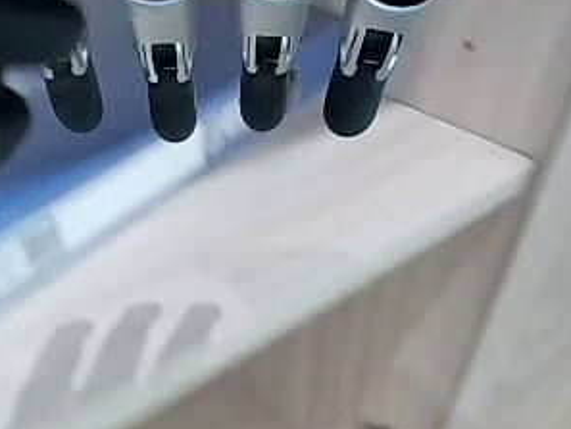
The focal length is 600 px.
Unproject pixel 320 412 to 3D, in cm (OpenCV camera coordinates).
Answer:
(3.1, 18.1, 55.8)

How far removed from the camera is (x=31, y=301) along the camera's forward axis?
249 millimetres

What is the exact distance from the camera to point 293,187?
1.118 ft

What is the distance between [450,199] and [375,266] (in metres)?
0.066

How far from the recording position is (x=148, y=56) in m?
0.162

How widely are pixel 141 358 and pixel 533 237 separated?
0.250 metres

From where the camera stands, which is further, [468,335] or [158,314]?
[468,335]

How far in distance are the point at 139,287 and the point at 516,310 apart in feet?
0.820

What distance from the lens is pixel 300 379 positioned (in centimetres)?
55.9

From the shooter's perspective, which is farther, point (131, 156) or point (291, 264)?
point (291, 264)

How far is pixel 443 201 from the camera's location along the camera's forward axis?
35.0 cm

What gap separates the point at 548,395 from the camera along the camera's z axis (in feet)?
1.372

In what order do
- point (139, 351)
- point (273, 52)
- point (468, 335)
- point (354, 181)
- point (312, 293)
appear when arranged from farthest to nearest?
point (468, 335) → point (354, 181) → point (312, 293) → point (139, 351) → point (273, 52)

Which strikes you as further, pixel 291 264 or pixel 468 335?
pixel 468 335

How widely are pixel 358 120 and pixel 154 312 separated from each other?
0.136 metres

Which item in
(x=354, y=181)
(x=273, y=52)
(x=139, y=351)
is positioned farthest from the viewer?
(x=354, y=181)

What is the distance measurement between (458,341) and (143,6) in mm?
359

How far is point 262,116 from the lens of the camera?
18.8cm

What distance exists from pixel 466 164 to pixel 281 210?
0.113 metres

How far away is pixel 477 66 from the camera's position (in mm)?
376

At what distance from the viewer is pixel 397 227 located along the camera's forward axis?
0.331 metres

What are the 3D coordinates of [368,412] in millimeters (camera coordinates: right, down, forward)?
(68, 166, 520)

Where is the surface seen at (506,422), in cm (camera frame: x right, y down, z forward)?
(14.7, 14.3, 44.4)
